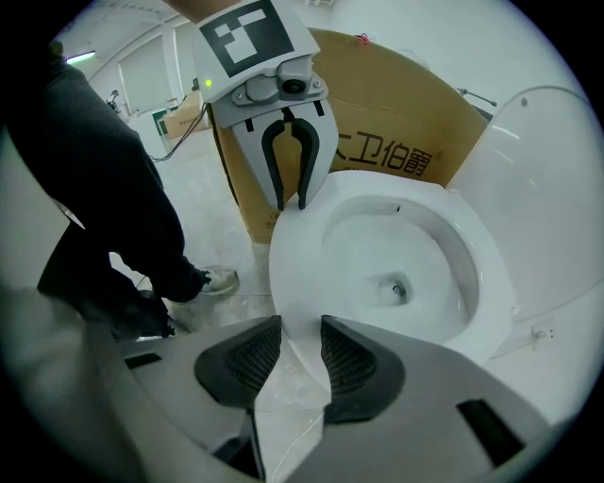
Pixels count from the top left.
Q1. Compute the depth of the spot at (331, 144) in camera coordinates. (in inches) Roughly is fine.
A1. 5

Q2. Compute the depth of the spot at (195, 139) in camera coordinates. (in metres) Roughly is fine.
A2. 1.31

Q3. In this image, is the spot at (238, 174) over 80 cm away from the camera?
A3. no

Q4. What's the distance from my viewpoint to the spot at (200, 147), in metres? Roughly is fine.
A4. 1.15

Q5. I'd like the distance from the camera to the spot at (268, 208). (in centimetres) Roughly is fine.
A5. 42

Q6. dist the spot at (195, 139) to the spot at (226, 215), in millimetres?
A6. 1646

